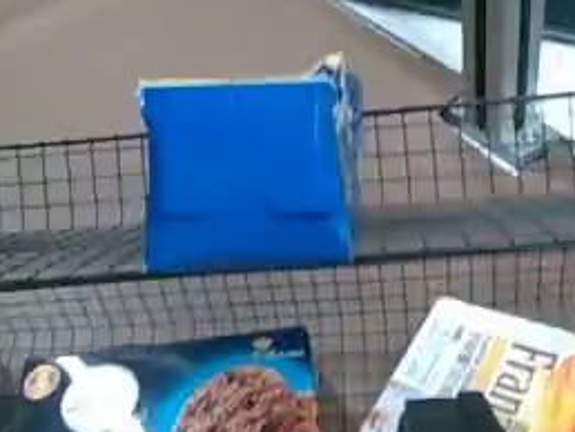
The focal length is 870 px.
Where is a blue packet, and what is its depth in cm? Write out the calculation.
Location: (252, 156)
Endpoints: (249, 80), (256, 269)
Apparent size = √((256 - 249)² + (269 - 80)²) = 189 px
True size ≈ 5.2 cm
Depth = focal length · true size / apparent size = 870 · 5.2 / 189 = 23.9 cm
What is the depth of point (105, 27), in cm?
82.3
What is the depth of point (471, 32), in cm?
58.3
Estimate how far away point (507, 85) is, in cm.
58.9
